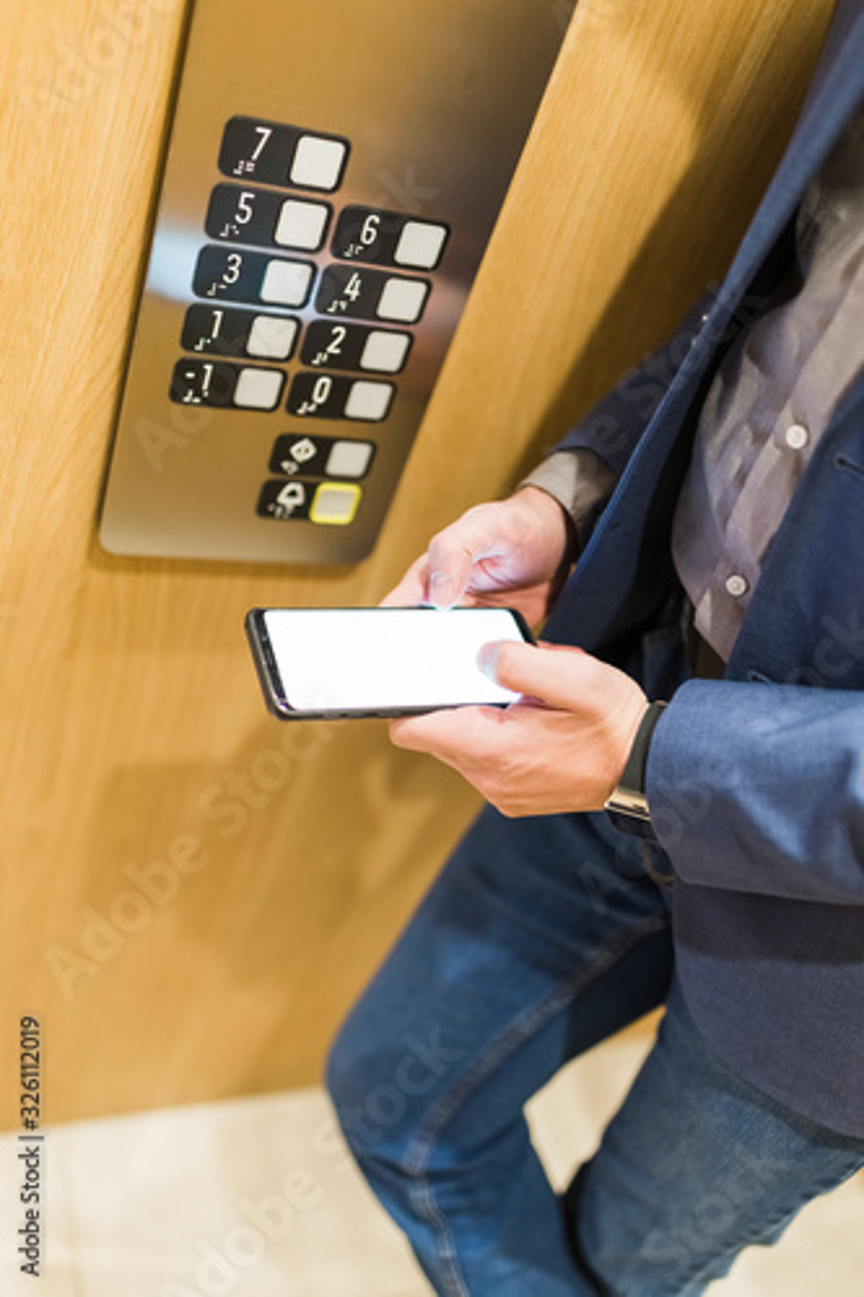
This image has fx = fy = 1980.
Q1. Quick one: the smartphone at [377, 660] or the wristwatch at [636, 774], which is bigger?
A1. the smartphone

